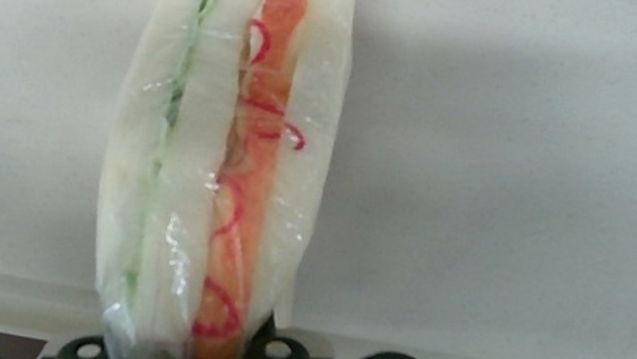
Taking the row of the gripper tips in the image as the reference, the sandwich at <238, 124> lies above it.
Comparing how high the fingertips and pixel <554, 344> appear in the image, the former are higher.
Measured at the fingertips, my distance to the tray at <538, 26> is 14.8 cm.
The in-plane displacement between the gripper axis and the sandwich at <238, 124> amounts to 1.0 cm to the right and 5.3 cm up.
